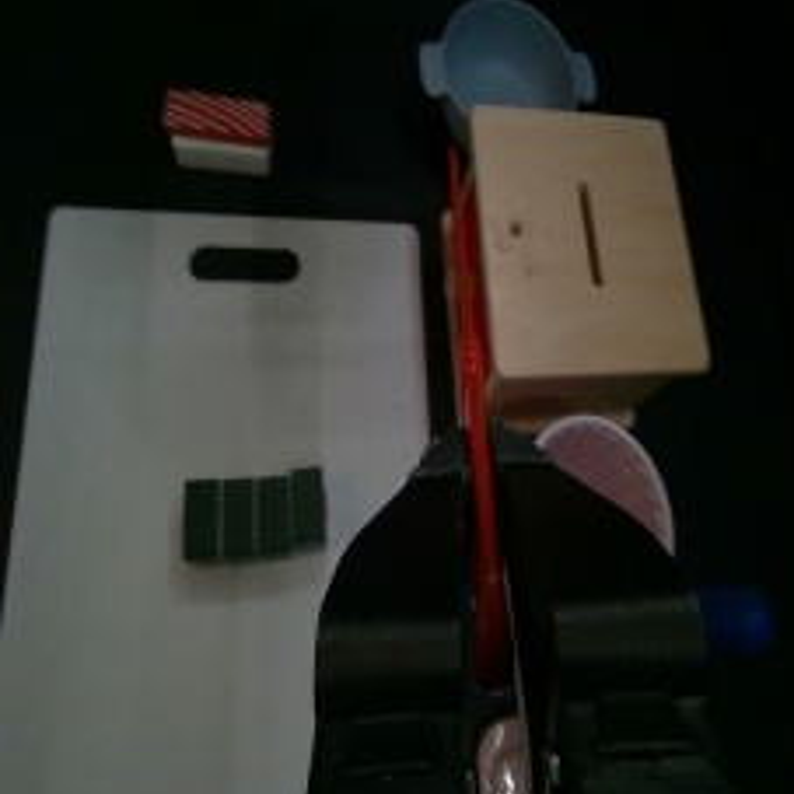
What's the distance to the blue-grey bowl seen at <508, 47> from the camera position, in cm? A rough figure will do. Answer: 49 centimetres
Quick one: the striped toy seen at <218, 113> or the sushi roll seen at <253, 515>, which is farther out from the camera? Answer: the striped toy
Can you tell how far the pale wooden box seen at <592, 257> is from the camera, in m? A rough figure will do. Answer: 0.37 metres
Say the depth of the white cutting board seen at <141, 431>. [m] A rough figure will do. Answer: 0.38 metres
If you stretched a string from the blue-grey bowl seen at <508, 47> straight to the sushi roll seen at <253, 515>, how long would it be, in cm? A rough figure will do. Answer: 37 centimetres
